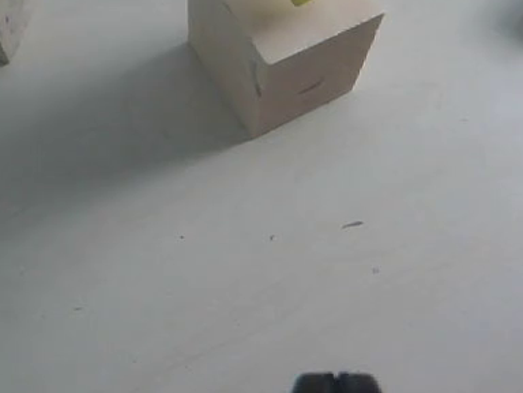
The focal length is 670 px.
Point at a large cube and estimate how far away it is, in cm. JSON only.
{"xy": [297, 49], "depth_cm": 35.4}
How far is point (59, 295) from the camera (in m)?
0.364
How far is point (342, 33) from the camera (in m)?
0.365
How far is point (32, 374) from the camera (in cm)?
34.8
